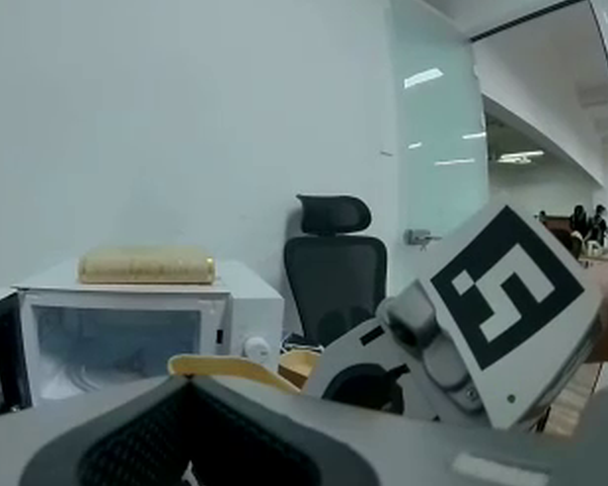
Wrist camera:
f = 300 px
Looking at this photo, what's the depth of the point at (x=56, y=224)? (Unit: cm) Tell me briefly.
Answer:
The point at (x=56, y=224) sits 77.1 centimetres from the camera.
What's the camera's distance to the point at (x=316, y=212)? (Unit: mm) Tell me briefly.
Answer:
The distance between the lens and the point at (x=316, y=212) is 1155 millimetres.
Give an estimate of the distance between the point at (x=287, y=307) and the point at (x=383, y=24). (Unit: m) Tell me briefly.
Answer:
The straight-line distance between the point at (x=287, y=307) and the point at (x=383, y=24) is 1.595 metres.
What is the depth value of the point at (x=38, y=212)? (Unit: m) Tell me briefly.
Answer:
The point at (x=38, y=212) sits 0.732 metres from the camera.
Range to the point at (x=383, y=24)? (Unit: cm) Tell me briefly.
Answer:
The depth of the point at (x=383, y=24) is 151.7 centimetres.
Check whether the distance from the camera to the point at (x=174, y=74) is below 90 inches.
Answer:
yes
